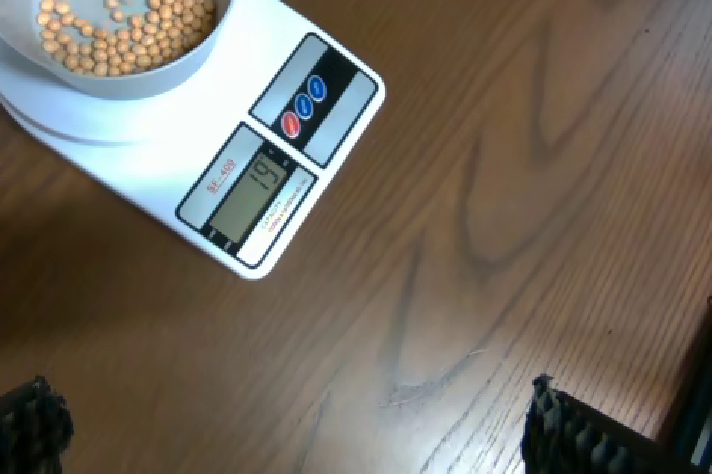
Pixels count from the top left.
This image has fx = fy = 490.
fingertip distance (the scale at column 265, row 183) (centimeters)	20.0
